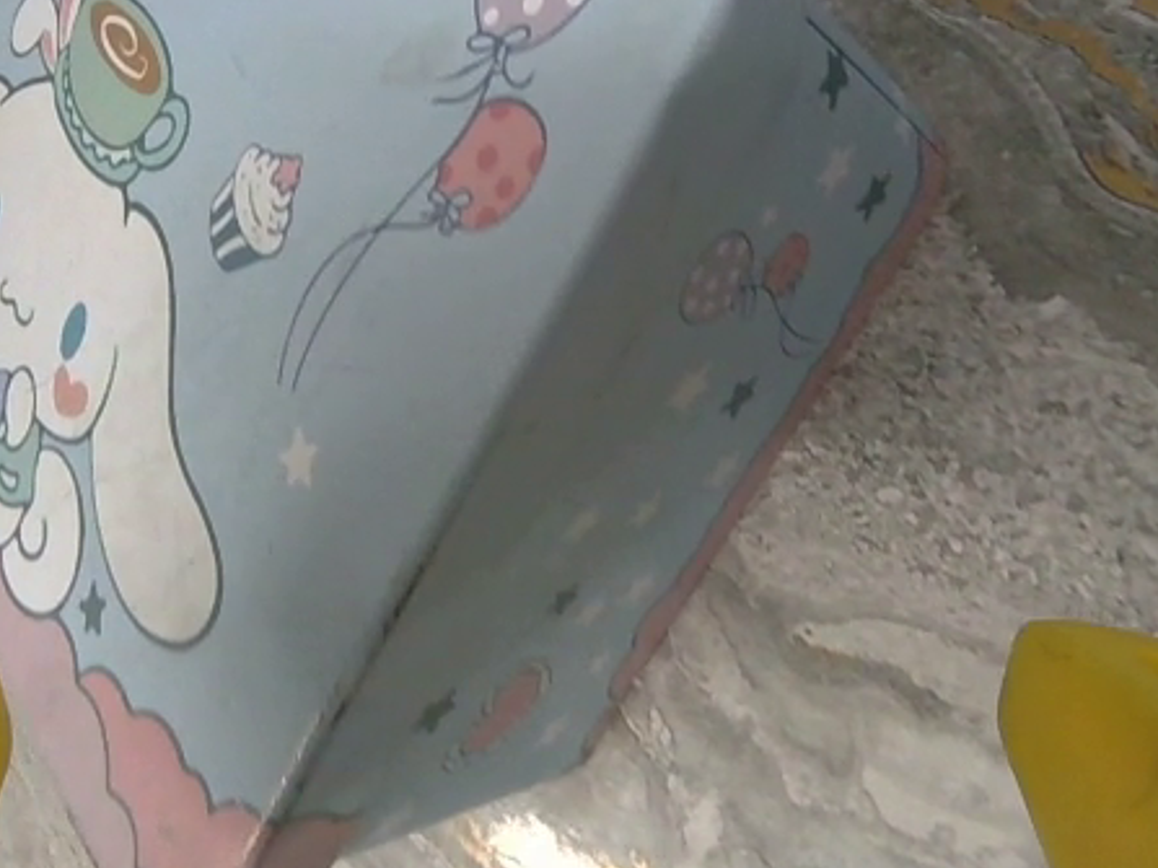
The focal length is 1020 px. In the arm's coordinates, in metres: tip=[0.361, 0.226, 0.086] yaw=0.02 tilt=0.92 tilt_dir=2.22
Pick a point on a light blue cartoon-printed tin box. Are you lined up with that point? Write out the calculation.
Light blue cartoon-printed tin box: at (366, 211)
Spot straight below the gripper: (795, 632)
Gap right in the picture ≈ -0.010 m
Gap up in the picture ≈ 0.045 m
Picture right, in the arm's axes = (cos(yaw), sin(yaw)) = (cos(0.02), sin(0.02)) = (1.000, 0.020)
Picture up, in the arm's axes = (-sin(yaw), cos(yaw)) = (-0.020, 1.000)
Move = gap right × picture right + gap up × picture up = -0.010 × (1.000, 0.020) + 0.045 × (-0.020, 1.000) = (-0.011, 0.045) m
Target = tip + move = (0.361, 0.226) + (-0.011, 0.045) = (0.350, 0.271) m
Length of the move = √((-0.011)² + 0.045²) = 0.046 m
Lined up (within 0.02 m)? 0.046 ≥ 0.02, so no
